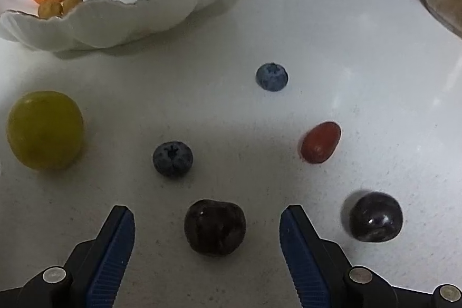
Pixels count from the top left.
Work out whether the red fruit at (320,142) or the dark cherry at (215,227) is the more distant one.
the red fruit
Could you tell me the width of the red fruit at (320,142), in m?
0.020m
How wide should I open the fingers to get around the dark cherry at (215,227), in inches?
1.2in
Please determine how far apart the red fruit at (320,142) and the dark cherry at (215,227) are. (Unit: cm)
8.2cm
